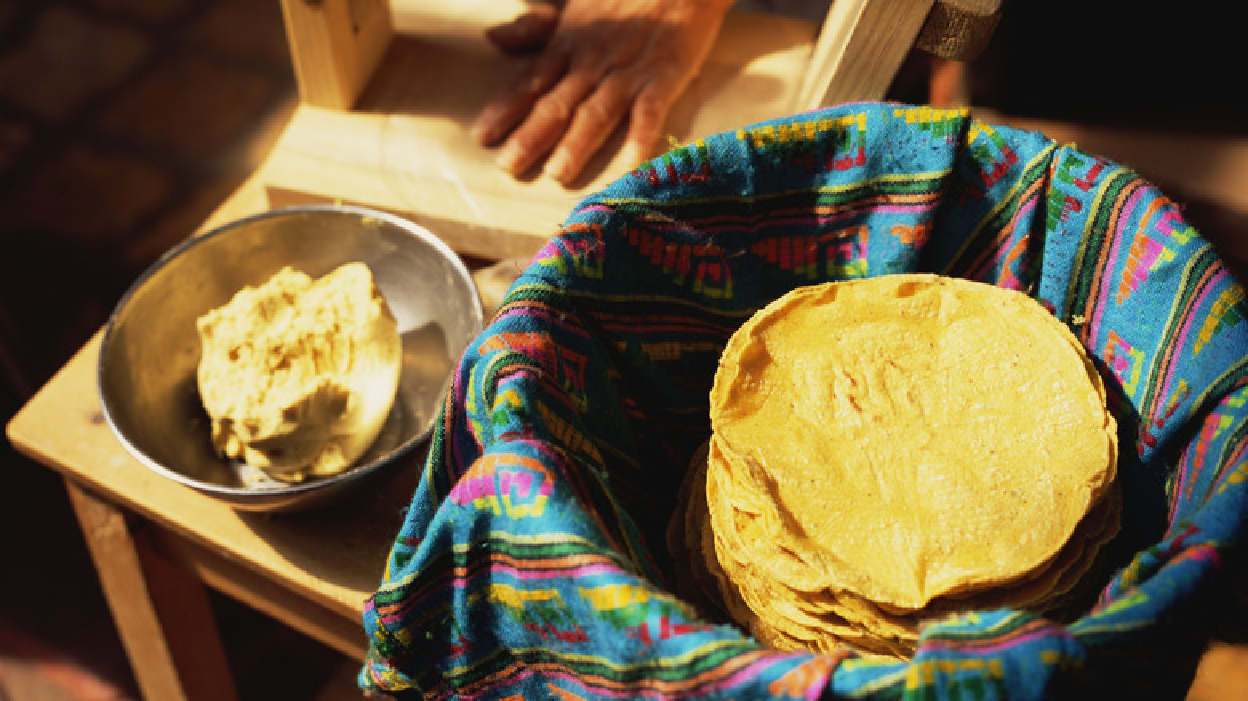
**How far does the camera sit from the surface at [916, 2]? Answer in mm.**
607 mm.

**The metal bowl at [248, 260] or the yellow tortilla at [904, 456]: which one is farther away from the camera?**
The metal bowl.

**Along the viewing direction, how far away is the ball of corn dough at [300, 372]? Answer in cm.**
68.2 cm.

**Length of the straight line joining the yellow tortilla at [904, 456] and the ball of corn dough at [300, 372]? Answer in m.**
0.296 m.

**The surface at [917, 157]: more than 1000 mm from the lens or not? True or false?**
False.

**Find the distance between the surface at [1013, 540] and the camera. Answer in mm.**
510 mm.

